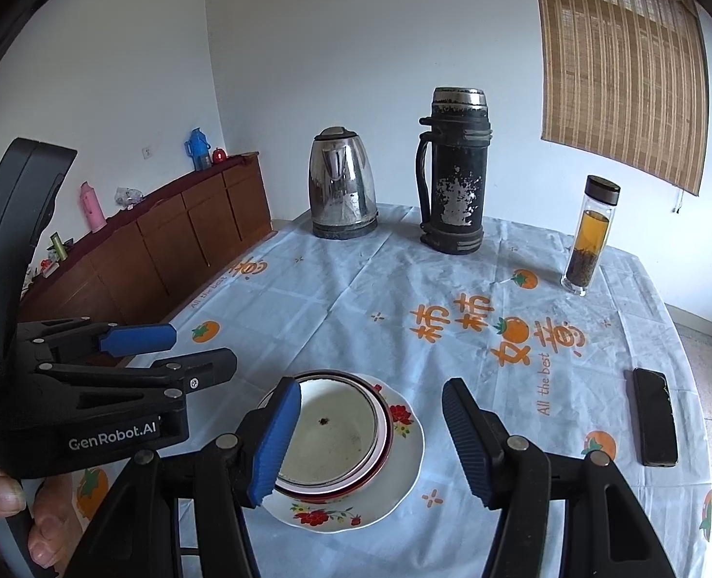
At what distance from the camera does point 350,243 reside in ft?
2.13

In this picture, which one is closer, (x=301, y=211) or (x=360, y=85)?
(x=360, y=85)

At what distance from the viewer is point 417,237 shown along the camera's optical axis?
65.0cm

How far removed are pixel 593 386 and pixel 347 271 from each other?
0.46 m

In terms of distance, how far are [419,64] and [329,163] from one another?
143.3 centimetres

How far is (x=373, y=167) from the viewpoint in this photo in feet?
6.42

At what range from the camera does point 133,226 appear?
1483 millimetres

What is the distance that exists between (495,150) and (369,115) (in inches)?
33.32

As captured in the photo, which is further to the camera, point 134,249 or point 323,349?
point 134,249

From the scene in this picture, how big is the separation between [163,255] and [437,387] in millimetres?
2048

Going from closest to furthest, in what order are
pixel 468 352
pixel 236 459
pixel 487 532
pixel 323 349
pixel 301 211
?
1. pixel 236 459
2. pixel 487 532
3. pixel 468 352
4. pixel 323 349
5. pixel 301 211

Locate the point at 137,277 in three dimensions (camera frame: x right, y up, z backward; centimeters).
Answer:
(-144.9, 9.6, -158.5)

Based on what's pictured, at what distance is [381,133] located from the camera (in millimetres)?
1790

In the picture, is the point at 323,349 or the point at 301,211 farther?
the point at 301,211

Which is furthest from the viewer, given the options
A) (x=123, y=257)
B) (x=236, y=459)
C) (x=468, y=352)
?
(x=123, y=257)

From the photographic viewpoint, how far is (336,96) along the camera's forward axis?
5.749ft

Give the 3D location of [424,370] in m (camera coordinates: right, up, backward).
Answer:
(0.087, -0.104, -0.362)

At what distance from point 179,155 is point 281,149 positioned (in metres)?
0.91

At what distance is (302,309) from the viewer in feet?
1.59

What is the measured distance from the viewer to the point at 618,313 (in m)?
0.39

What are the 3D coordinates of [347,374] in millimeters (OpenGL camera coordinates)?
(-8, -80, -271)

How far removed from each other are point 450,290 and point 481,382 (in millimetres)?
188

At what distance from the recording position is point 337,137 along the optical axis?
571mm
